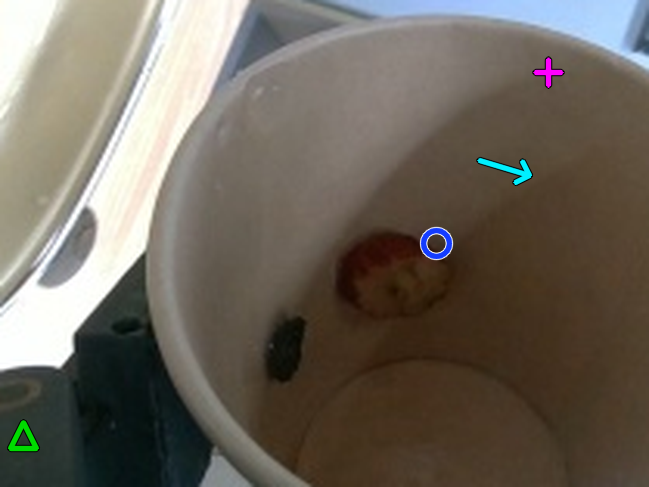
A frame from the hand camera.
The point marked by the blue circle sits 13.5 cm from the camera.
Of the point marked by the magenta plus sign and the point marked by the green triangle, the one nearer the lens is the point marked by the green triangle.
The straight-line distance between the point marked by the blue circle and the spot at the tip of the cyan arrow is 2.9 cm.
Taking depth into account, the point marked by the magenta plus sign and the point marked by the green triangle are 7.7 cm apart.
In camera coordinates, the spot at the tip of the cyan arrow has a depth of 11.1 cm.
